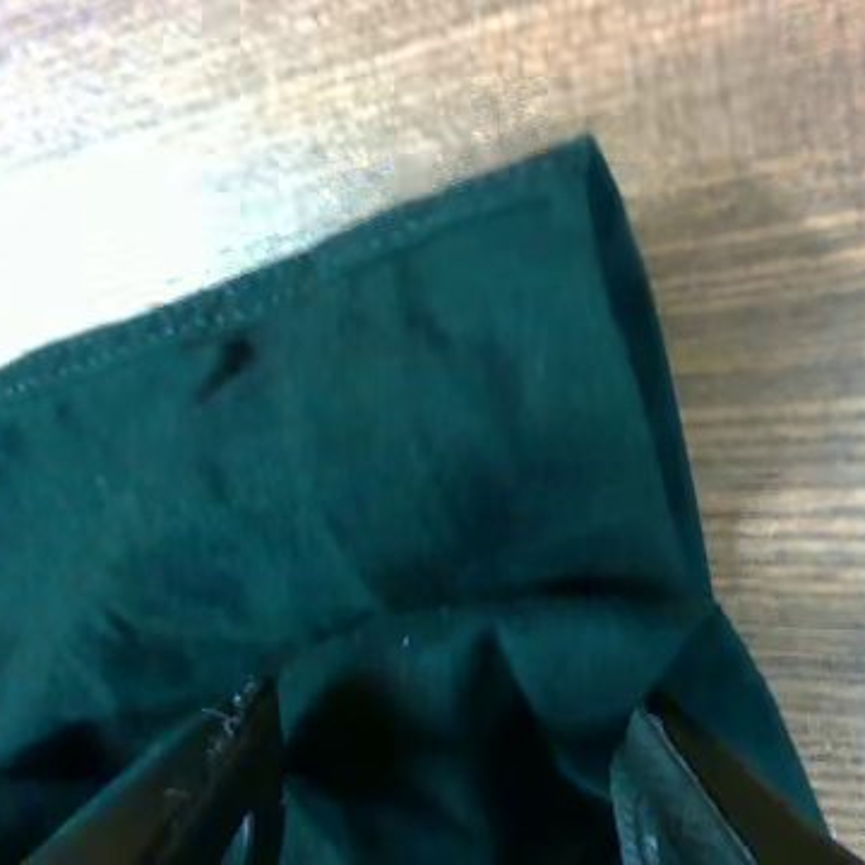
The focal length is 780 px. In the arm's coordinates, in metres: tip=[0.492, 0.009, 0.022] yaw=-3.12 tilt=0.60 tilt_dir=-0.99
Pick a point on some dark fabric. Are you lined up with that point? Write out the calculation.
Dark fabric: pixel (323, 481)
Spot straight below the gripper: (516, 674)
Gap right in the picture: about -0.032 m
Gap up in the picture: about 0.029 m
Picture right, in the arm's axes = (cos(yaw), sin(yaw)) = (cos(-3.12), sin(-3.12)) = (-1.000, -0.022)
Picture up, in the arm's axes = (-sin(yaw), cos(yaw)) = (0.022, -1.000)
Move = gap right * picture right + gap up * picture up = -0.032 * (-1.000, -0.022) + 0.029 * (0.022, -1.000) = (0.033, -0.028) m
New position = tip + move = (0.492, 0.009) + (0.033, -0.028) = (0.525, -0.019) m
Distance to move = sqrt(0.033^2 + (-0.028)^2) = 0.043 m
Lined up (within 0.02 m)? 0.043 >= 0.02, so no
